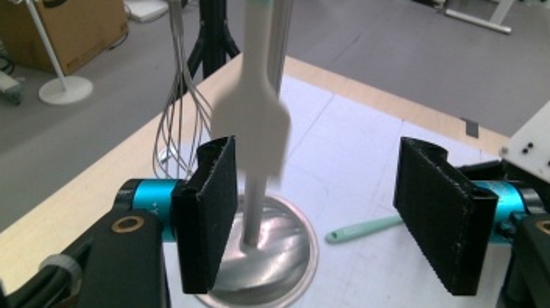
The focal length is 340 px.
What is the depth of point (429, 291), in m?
0.357
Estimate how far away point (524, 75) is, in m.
2.135
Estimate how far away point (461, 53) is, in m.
2.250
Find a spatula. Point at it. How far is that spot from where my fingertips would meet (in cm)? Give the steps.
Where the fingertips would meet: at (314, 170), depth ≈ 11.4 cm
Spatula: at (250, 114), depth ≈ 22.4 cm
Ahead = object depth − fingertip depth = 22.4 − 11.4 = 11.0 cm
Right of the fingertips ≈ -3.3 cm
Down from the fingertips ≈ -3.0 cm
Distance = √(ahead² + right² + down²) = √(11.0² + (-3.3)² + (-3.0)²) = 11.9 cm
